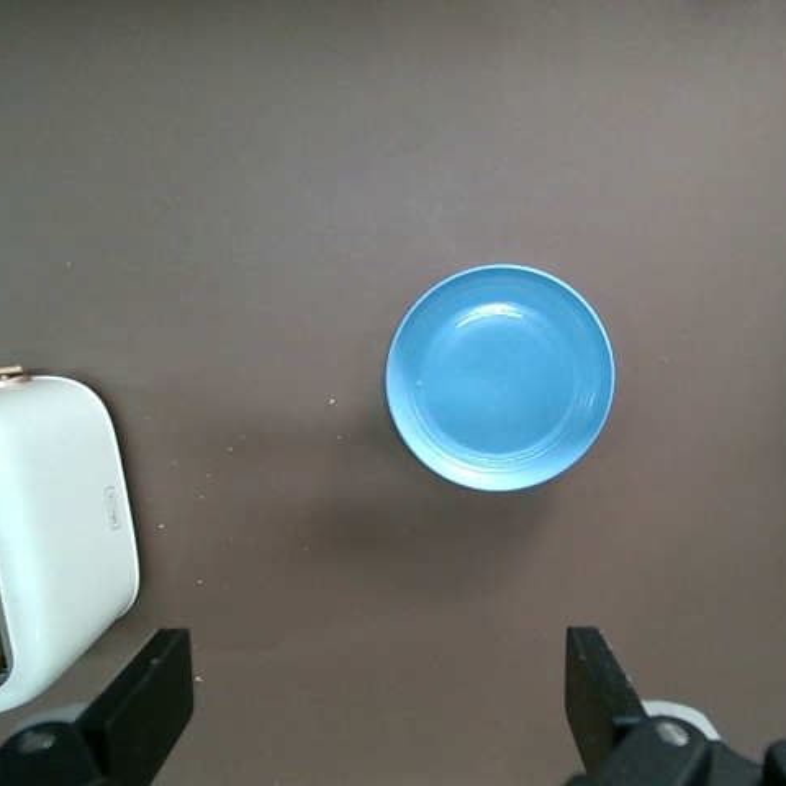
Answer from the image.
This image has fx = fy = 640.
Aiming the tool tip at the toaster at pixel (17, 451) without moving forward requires 26.7 centimetres left and 0.4 centimetres up.
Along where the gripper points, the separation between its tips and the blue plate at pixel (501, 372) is 41.0 centimetres.
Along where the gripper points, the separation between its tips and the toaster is 26.7 centimetres.
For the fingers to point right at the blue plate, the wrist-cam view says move up.
